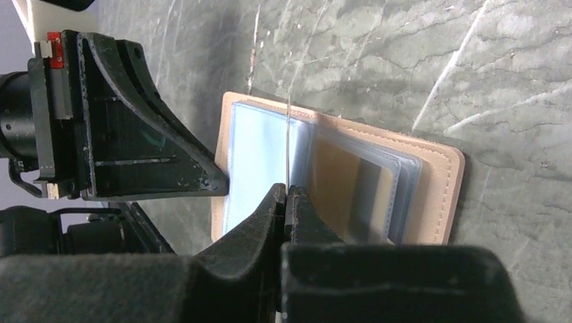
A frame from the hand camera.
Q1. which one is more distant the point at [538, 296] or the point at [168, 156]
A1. The point at [168, 156]

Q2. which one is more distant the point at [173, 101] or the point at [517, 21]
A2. The point at [173, 101]

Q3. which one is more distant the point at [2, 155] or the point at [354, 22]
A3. The point at [2, 155]

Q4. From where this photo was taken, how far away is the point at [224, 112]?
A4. Approx. 24 centimeters

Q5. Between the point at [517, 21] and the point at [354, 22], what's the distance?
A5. Approx. 7 centimeters

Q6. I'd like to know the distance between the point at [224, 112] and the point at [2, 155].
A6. Approx. 14 centimeters

